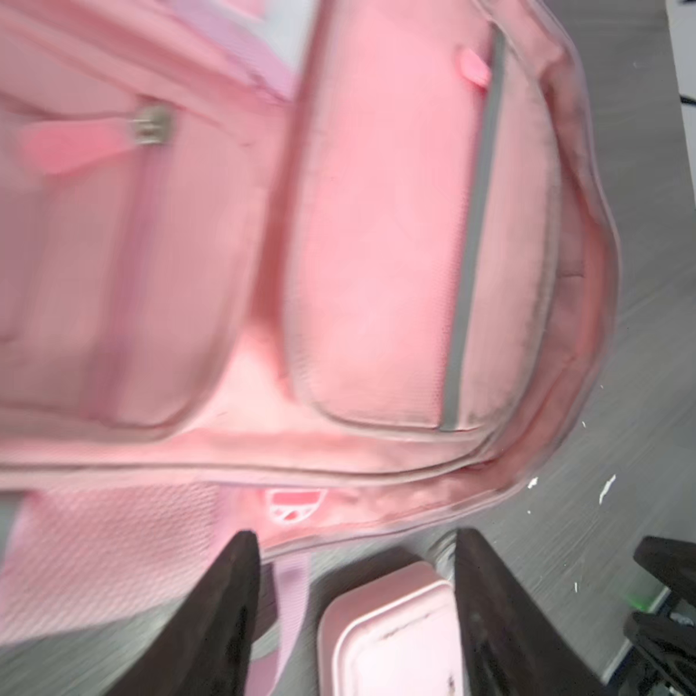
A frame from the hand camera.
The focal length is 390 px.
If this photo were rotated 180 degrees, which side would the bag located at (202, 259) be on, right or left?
right

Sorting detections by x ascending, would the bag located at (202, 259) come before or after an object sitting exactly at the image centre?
before

